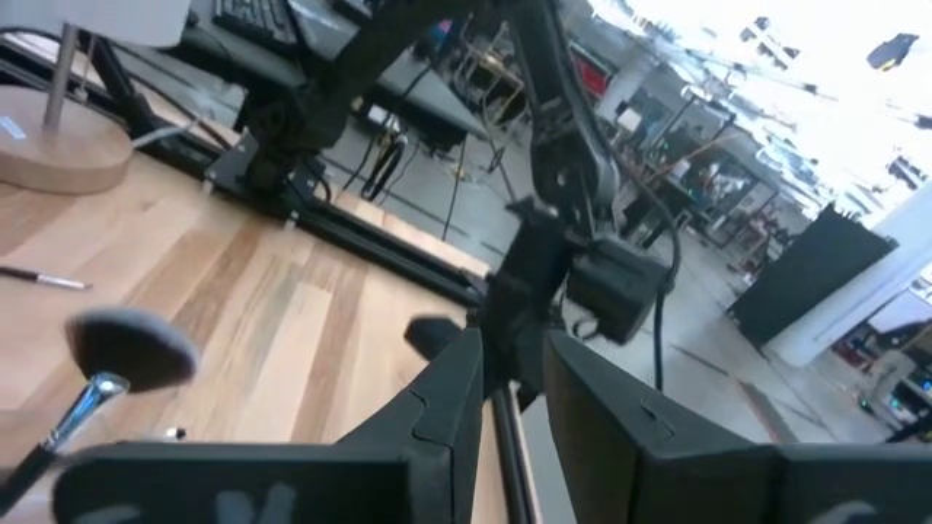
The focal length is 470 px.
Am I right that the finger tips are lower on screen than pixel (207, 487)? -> No.
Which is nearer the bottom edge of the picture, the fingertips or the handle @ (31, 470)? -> The handle @ (31, 470) is nearer the bottom of the picture than the fingertips.
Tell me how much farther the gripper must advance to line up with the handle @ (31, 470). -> The handle @ (31, 470) is 8.9 centimetres ahead.
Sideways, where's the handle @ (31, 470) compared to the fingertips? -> Roughly 23.1 centimetres left for the handle @ (31, 470).
